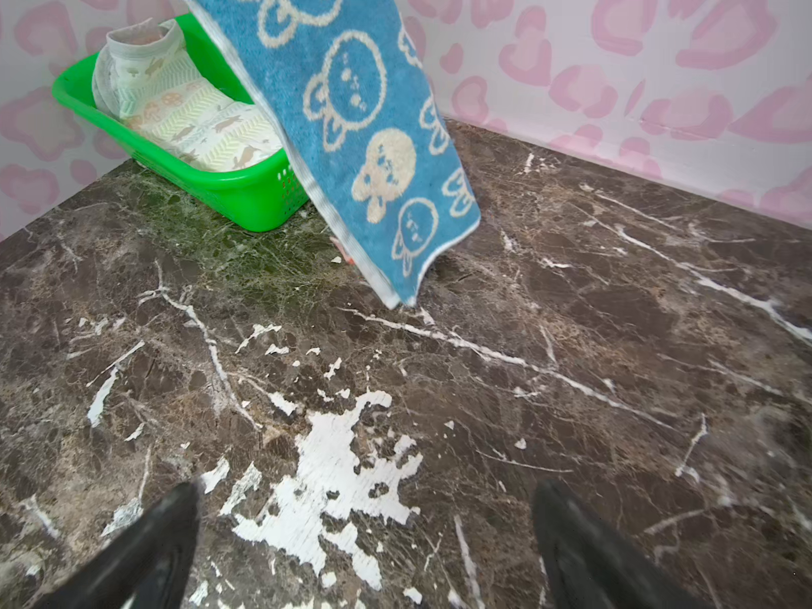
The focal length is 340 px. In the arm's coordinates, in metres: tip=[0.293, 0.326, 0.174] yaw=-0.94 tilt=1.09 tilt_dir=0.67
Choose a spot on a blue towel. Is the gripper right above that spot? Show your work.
Blue towel: pixel (324, 62)
Where the gripper would land: (382, 537)
Gap right in the image: about -0.019 m
Gap up in the image: about 0.208 m
Image right, in the arm's axes = (cos(yaw), sin(yaw)) = (cos(-0.94), sin(-0.94)) = (0.590, -0.808)
Image up, in the arm's axes = (-sin(yaw), cos(yaw)) = (0.808, 0.590)
Move = gap right * image right + gap up * image up = -0.019 * (0.590, -0.808) + 0.208 * (0.808, 0.590) = (0.157, 0.138) m
New position = tip + move = (0.293, 0.326) + (0.157, 0.138) = (0.450, 0.464) m
Length of the move = sqrt(0.157^2 + 0.138^2) = 0.209 m
Lined up (within 0.02 m)? 0.209 >= 0.02, so no
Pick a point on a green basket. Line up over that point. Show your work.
Green basket: pixel (257, 195)
Where the gripper would land: (382, 537)
Gap right in the image: about -0.107 m
Gap up in the image: about 0.255 m
Image right, in the arm's axes = (cos(yaw), sin(yaw)) = (cos(-0.94), sin(-0.94)) = (0.590, -0.808)
Image up, in the arm's axes = (-sin(yaw), cos(yaw)) = (0.808, 0.590)
Move = gap right * image right + gap up * image up = -0.107 * (0.590, -0.808) + 0.255 * (0.808, 0.590) = (0.143, 0.237) m
New position = tip + move = (0.293, 0.326) + (0.143, 0.237) = (0.436, 0.563) m
Length of the move = sqrt(0.143^2 + 0.237^2) = 0.277 m
Already lined up (within 0.02 m)? 0.277 >= 0.02, so no
